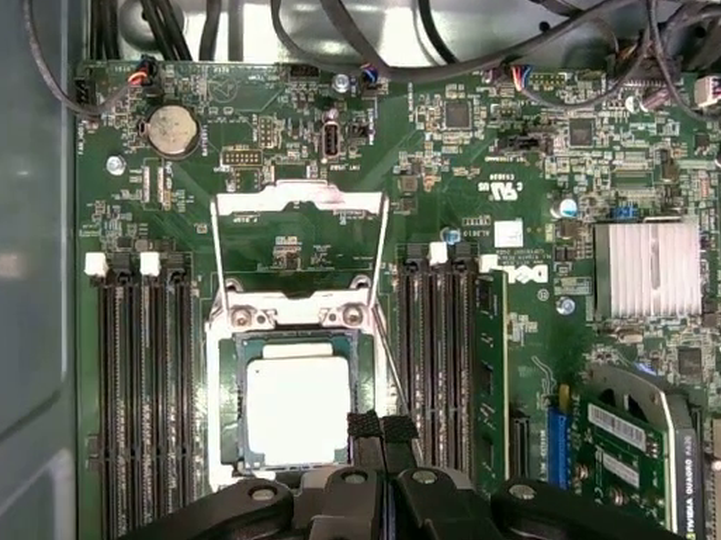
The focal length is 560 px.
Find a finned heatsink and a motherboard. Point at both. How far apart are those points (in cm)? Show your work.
Finned heatsink: pixel (648, 262), depth ≈ 24.5 cm
Motherboard: pixel (311, 248), depth ≈ 23.8 cm
Offset in the image plane ≈ 14.9 cm
Depth offset = 24.5 - 23.8 = 0.7 cm
Straight-line distance = √(offset in the image plane² + depth offset²) = √(14.9² + 0.7²) = 14.9 cm
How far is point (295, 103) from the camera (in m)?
0.239
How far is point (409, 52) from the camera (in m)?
0.257
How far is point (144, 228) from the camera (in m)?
0.231
